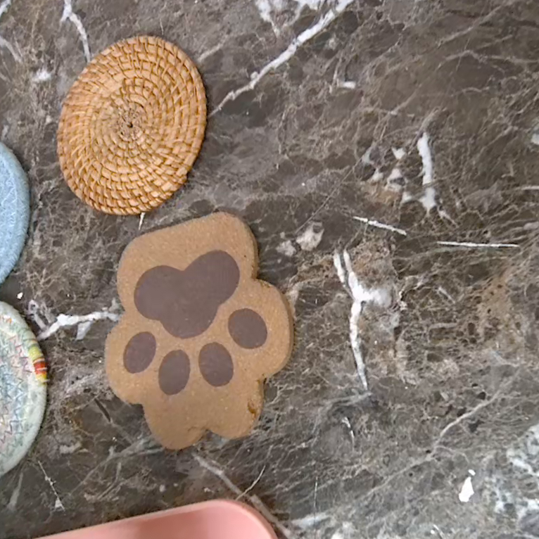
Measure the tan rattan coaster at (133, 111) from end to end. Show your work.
Actual span ≈ 10.6 cm
Edges: (114, 213), (150, 37)
Span in the image = √((150 − 114)² + (213 − 37)²) = 180 px
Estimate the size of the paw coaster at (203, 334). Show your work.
Actual span ≈ 11.8 cm
Edges: (165, 229), (225, 437)
Span in the image = √((225 − 165)² + (437 − 229)²) = 216 px
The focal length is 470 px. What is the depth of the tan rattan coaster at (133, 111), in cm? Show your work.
Depth = focal length × actual span / span in the image = 470 × 10.6 / 180 = 27.7 cm
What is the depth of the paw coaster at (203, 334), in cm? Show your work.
Depth = focal length × actual span / span in the image = 470 × 11.8 / 216 = 25.7 cm
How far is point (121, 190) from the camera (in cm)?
29.2
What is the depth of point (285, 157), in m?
0.271
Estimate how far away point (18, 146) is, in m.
0.324
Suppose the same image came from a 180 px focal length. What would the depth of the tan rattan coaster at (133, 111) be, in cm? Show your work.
Depth = focal length × actual span / span in the image = 180 × 10.6 / 180 = 10.6 cm
